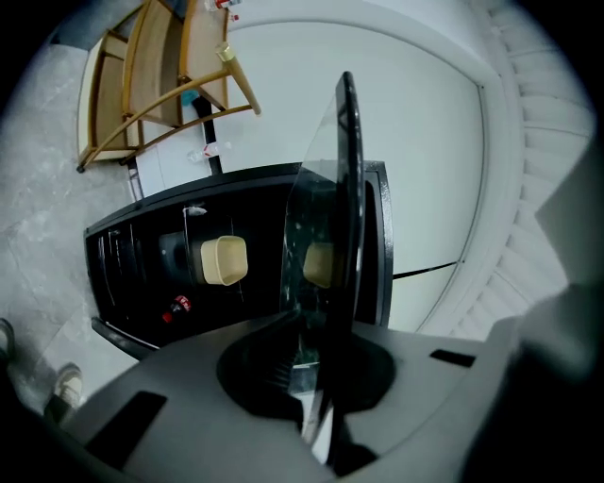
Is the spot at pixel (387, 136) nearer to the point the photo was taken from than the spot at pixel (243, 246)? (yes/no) no
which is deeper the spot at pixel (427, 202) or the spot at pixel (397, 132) the spot at pixel (427, 202)
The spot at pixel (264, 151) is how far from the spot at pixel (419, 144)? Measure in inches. around 37.7 in
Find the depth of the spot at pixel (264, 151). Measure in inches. around 25.9 in
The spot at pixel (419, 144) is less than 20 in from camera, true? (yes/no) no
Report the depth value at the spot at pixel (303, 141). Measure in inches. around 25.8 in
